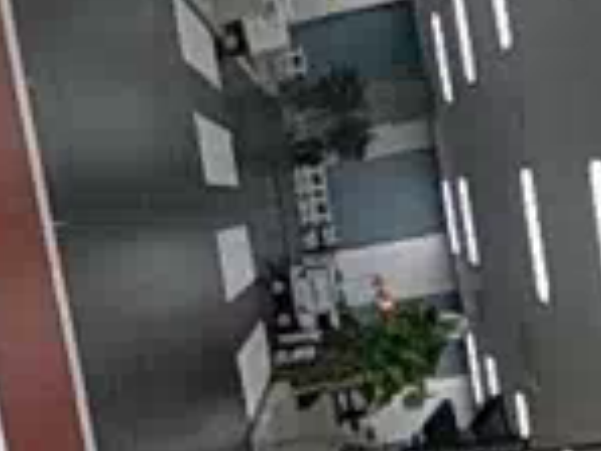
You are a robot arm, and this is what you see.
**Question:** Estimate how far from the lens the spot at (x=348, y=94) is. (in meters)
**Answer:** Approximately 10.924 m

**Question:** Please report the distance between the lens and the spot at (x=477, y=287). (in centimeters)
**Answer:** Approximately 1108.5 cm

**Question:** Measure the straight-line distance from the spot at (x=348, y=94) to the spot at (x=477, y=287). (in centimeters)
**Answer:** Approximately 282.4 cm

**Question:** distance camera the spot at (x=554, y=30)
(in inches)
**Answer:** Approximately 274.7 in

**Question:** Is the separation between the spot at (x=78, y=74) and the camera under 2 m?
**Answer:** No

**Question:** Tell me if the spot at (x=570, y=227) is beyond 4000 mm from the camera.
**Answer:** Yes

